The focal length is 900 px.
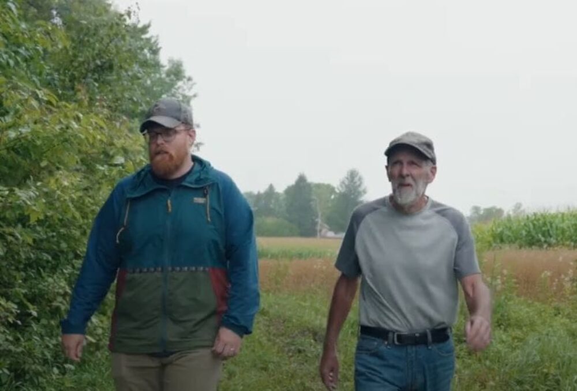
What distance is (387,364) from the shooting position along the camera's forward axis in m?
4.20

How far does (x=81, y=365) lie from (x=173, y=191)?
474cm

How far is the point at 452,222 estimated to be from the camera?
4.31 metres

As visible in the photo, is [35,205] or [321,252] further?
[321,252]

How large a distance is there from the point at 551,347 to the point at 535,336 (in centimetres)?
95

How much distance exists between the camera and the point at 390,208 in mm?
4410

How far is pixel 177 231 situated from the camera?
13.2 ft

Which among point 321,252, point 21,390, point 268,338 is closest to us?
point 21,390

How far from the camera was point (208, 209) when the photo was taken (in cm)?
409

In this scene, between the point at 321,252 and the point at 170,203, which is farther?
the point at 321,252

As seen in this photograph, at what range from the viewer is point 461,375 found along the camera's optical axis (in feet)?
27.5

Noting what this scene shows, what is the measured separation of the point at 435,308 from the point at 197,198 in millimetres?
1219

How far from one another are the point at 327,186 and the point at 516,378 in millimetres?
47656

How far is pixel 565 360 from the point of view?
308 inches

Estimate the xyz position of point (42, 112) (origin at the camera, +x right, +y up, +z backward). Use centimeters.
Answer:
(-155, 53, -570)

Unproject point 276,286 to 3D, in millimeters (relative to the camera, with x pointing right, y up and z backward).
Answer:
(-231, -1689, -16781)

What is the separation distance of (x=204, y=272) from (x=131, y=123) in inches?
260

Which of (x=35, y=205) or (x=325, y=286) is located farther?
(x=325, y=286)

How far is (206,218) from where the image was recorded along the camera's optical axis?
161 inches

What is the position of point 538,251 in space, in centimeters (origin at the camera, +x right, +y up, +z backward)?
(458, -103, -1658)

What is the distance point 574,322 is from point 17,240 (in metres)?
7.04

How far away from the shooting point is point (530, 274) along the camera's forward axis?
43.7 feet

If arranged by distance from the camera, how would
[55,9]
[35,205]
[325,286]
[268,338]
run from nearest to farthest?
[35,205]
[268,338]
[325,286]
[55,9]
